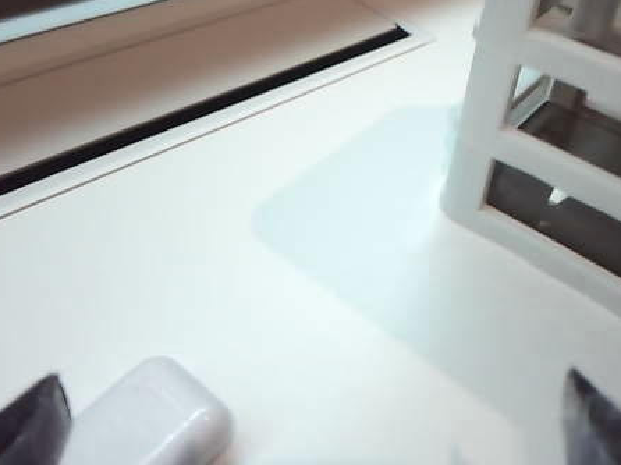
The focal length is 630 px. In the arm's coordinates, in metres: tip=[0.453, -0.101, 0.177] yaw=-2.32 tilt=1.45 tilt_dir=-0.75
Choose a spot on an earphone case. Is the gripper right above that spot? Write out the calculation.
Earphone case: pixel (155, 426)
Going straight down, the gripper lands: below the image
Error right in the image ≈ -0.060 m
Error up in the image ≈ 0.059 m
Image right, in the arm's axes = (cos(yaw), sin(yaw)) = (cos(-2.32), sin(-2.32)) = (-0.681, -0.732)
Image up, in the arm's axes = (-sin(yaw), cos(yaw)) = (0.732, -0.681)
Move = error right × image right + error up × image up = -0.060 × (-0.681, -0.732) + 0.059 × (0.732, -0.681) = (0.084, 0.004) m
Target = tip + move = (0.453, -0.101) + (0.084, 0.004) = (0.537, -0.097) m
Length of the move = √(0.084² + 0.004²) = 0.084 m
Lined up (within 0.02 m)? 0.084 ≥ 0.02, so no
